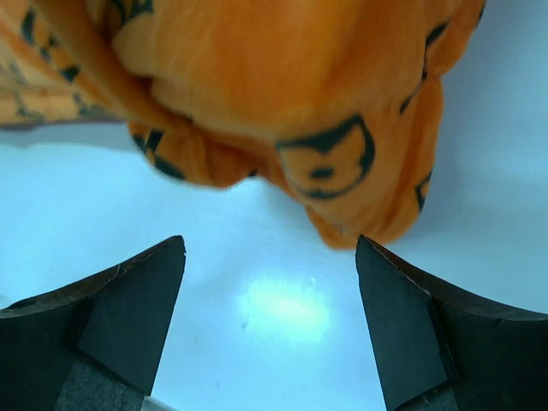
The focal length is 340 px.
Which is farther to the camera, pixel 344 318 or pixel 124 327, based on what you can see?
pixel 344 318

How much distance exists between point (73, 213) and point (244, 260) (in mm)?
246

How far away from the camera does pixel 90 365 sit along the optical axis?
0.076m

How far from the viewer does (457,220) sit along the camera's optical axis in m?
0.267

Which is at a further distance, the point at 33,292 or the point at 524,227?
the point at 33,292

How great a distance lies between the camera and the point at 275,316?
1.023 feet

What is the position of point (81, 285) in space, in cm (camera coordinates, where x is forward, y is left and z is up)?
(8.6, 5.3, -2.2)

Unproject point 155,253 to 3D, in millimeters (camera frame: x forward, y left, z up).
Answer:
(119, 46, -18)

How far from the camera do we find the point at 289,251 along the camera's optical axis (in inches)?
12.35

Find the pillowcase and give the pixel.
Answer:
(283, 93)

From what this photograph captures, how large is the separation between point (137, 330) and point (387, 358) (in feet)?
0.261

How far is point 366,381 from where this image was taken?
27.9cm

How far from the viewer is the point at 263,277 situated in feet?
1.049

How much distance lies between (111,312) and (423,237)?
0.248 m

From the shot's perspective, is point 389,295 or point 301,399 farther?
point 301,399

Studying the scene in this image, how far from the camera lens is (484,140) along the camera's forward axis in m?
0.265

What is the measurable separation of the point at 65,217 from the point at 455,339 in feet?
1.546

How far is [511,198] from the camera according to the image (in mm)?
255
